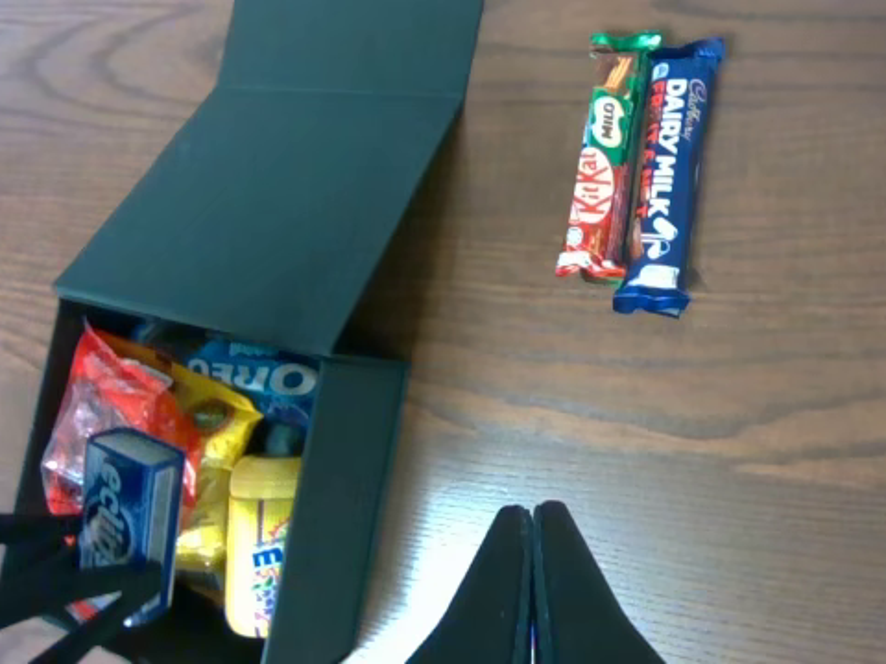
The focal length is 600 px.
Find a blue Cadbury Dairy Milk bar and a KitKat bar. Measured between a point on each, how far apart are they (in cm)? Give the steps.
Blue Cadbury Dairy Milk bar: pixel (650, 292), depth ≈ 30.0 cm
KitKat bar: pixel (593, 257), depth ≈ 31.3 cm
Gap in the image plane ≈ 3.3 cm
Depth gap = 31.3 - 30.0 = 1.3 cm
Distance = √(gap in the image plane² + depth gap²) = √(3.3² + 1.3²) = 3.5 cm
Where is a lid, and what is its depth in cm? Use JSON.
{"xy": [237, 249], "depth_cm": 33.4}
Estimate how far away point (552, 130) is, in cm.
34.7
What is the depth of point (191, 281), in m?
0.329
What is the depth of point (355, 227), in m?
0.323
